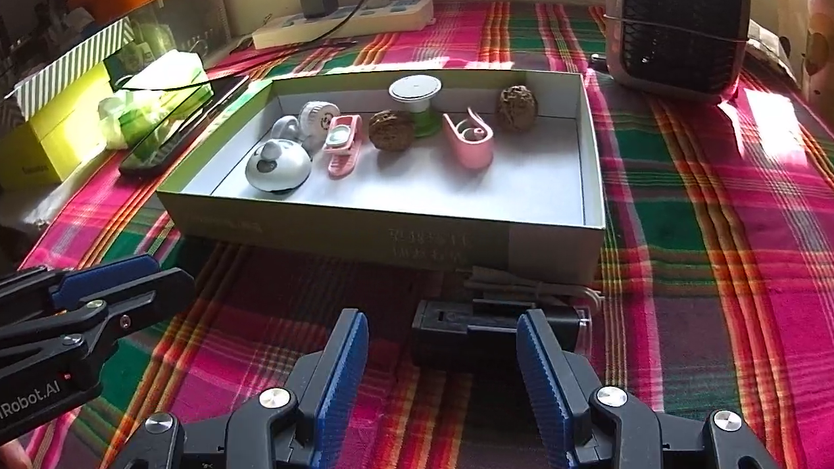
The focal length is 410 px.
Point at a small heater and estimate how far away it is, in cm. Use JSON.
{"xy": [679, 20], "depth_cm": 23.2}
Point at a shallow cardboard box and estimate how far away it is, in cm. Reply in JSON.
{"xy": [389, 237], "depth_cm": 17.2}
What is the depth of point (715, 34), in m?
0.223
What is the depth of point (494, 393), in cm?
14.0
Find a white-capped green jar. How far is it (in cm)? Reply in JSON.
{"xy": [417, 99], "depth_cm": 24.3}
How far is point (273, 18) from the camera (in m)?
0.590
